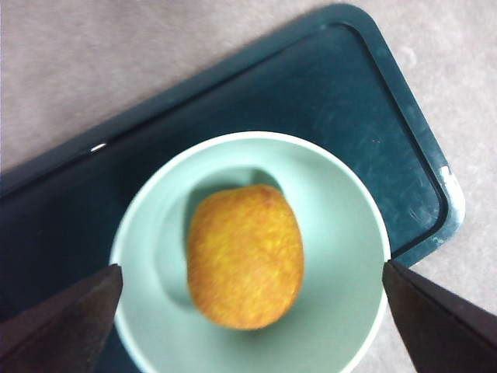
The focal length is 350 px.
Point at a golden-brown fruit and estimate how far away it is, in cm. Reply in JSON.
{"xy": [245, 256], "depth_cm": 15.9}
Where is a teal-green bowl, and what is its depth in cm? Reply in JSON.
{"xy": [333, 224], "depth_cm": 18.7}
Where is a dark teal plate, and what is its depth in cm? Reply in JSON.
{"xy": [311, 102], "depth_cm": 21.7}
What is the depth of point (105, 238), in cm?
19.9
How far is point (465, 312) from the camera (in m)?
0.086
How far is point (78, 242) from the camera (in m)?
0.197
